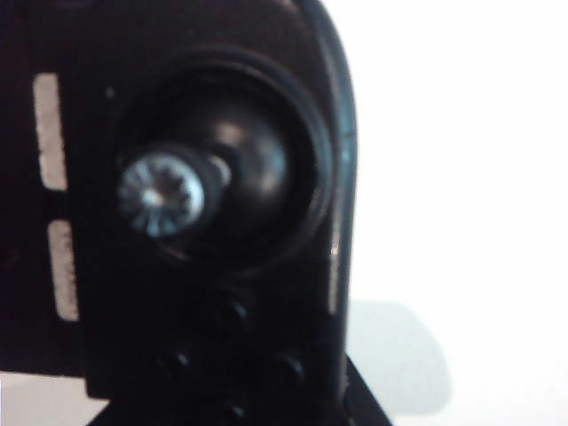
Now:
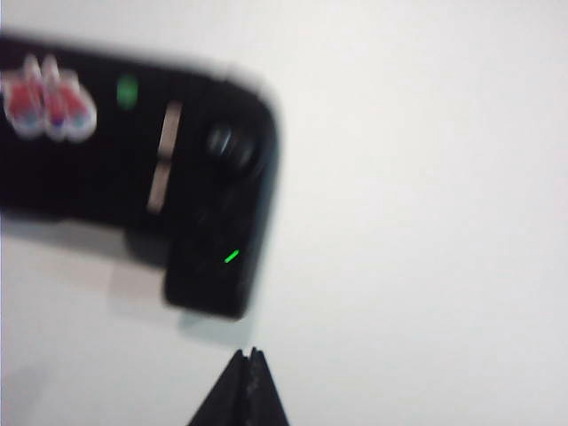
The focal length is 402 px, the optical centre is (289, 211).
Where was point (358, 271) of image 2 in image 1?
[517, 349]
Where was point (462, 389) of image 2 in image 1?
out of view
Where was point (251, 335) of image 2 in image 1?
out of view
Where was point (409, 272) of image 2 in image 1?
out of view
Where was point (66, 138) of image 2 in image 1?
out of view
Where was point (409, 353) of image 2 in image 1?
out of view
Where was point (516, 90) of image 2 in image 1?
out of view
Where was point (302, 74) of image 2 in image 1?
out of view
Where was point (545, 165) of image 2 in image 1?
out of view
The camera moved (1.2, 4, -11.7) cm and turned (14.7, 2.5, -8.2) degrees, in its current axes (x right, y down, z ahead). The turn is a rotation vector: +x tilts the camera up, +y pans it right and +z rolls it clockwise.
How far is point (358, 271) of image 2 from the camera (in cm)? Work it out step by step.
Same point in image 1: (517, 349)
Lens distortion: small
Without the rotation = (517, 349) rotated by (-14.7, -2.5, 8.2) degrees = (493, 509)
Shift in y = 509 − 271 = 238 px
Pixels from centre = 509 − 211 = 298 px
Depth = (focal length × move down − pixels from centre × move ahead) / shift = (402 × 4 − 298 × (-11.7)) / 238 = (1608 − (-3486.6)) / 238 = 5094.6 / 238 = 21.4 cm
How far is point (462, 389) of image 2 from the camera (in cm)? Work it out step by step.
Same point in image 1: out of view, so can't triangulate
Depth by eye ≈ 21.3 cm
